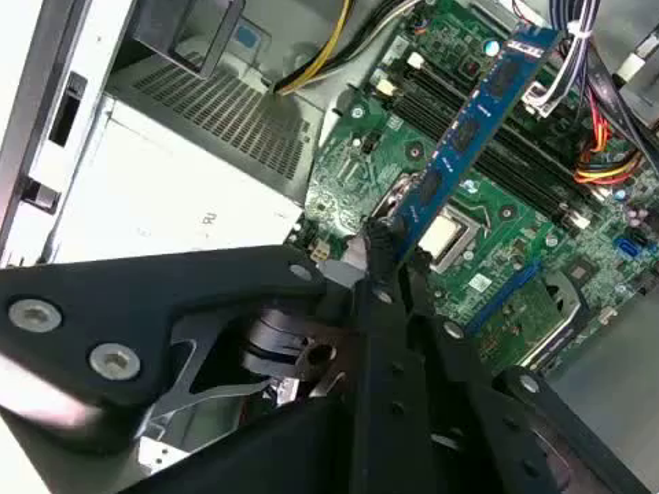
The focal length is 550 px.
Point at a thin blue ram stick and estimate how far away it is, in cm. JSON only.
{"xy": [523, 54], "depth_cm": 14.4}
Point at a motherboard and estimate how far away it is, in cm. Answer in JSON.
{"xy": [542, 255], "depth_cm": 37.4}
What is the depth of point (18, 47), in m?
0.166
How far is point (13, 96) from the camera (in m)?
0.174
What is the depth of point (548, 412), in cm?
11.1
